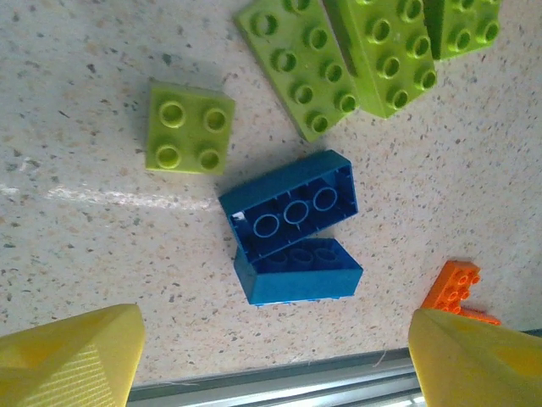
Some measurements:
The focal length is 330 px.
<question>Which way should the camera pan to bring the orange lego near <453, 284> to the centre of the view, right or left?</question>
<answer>Right</answer>
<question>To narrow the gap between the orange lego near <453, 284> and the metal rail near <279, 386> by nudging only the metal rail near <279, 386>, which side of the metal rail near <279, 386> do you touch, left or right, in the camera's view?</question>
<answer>Left</answer>
